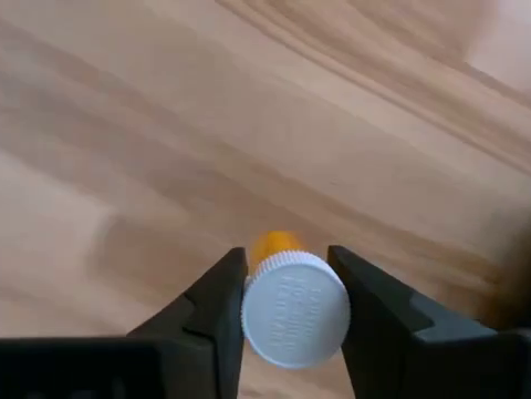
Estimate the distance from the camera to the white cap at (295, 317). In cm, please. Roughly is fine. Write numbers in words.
Eight centimetres
